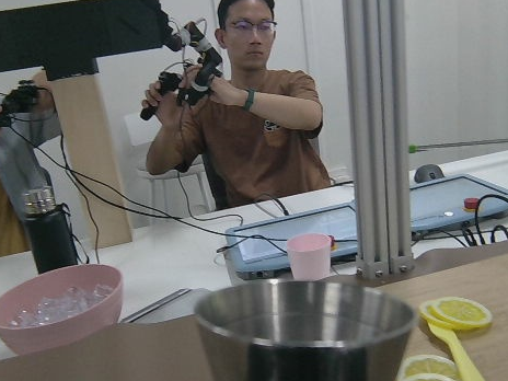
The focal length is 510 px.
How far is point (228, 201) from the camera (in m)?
1.81
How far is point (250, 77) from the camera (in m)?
1.62
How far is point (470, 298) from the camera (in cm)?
55.5
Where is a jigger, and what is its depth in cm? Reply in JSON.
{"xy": [303, 355], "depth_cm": 18.5}
